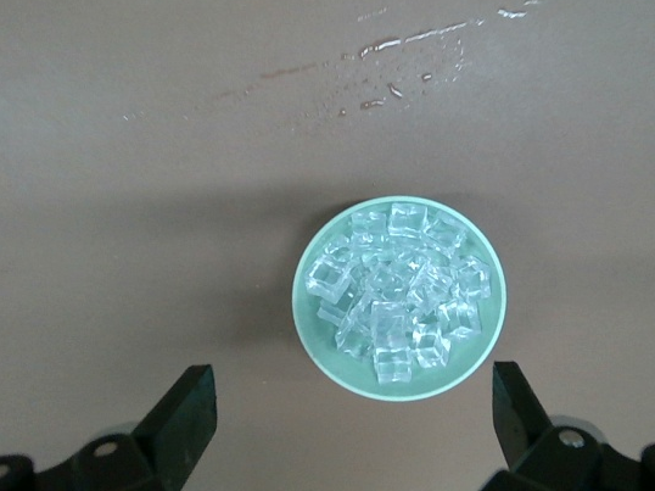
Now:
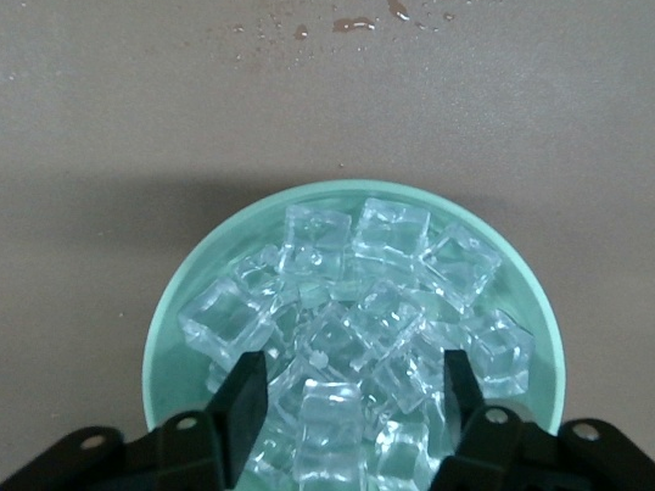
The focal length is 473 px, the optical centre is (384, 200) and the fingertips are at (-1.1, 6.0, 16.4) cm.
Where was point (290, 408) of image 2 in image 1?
[364, 321]
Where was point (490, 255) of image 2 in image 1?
[461, 227]
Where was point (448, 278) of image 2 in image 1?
[441, 241]
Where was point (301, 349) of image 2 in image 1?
[366, 289]
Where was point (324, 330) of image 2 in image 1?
[377, 277]
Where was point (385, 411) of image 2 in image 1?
[416, 315]
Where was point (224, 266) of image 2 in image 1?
[320, 248]
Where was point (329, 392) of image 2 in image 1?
[385, 306]
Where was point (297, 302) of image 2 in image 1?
[361, 264]
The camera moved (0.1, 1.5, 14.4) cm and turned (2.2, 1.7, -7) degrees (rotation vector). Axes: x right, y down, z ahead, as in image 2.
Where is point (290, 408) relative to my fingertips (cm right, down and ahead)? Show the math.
Match in image 1: (364, 321)
Lens distortion: small
With the camera's turn undone = (364, 321) rotated by (-2.2, -1.7, 7) degrees = (334, 337)
Shift in y = 337 - 408 = -71 px
Pixels from centre = 337 - 200 = 137 px
Depth = (focal length * move down - pixels from centre * move ahead) / shift = (473 * 1.5 - 137 * 14.4) / (-71) = (709.5 - 1972.8) / (-71) = -1263.3 / (-71) = 17.8 cm
Right of the camera = (x - centre x) * depth / focal length = (290 - 384) * 17.8 / 473 = -3.5 cm
Down from the camera = (y - centre y) * depth / focal length = (408 - 200) * 17.8 / 473 = 7.8 cm
From the fingertips = (right, down, depth) - fingertips = (-3.5, 7.8, 17.8) - (-1.1, 6.0, 16.4) = (-2.4, 1.8, 1.4) cm
If I closed now, would that point be between the fingertips? no
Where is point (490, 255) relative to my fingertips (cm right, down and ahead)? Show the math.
Match in image 1: (461, 227)
Lens distortion: small
With the camera's turn undone = (461, 227) rotated by (-2.2, -1.7, 7) degrees = (442, 253)
Shift in x = 442 - 490 = -48 px
Pixels from centre = 442 - 384 = 58 px
Depth = (focal length * move right - pixels from centre * move ahead) / shift = (473 * 0.1 - 58 * 14.4) / (-48) = (47.3 - 835.2) / (-48) = -787.9 / (-48) = 16.4 cm
Right of the camera = (x - centre x) * depth / focal length = (490 - 384) * 16.4 / 473 = 3.7 cm
Down from the camera = (y - centre y) * depth / focal length = (255 - 200) * 16.4 / 473 = 1.9 cm
From the fingertips = (right, down, depth) - fingertips = (3.7, 1.9, 16.4) - (-1.1, 6.0, 16.4) = (4.8, -4.1, 0.0) cm
If I closed now, would that point be between the fingertips? no
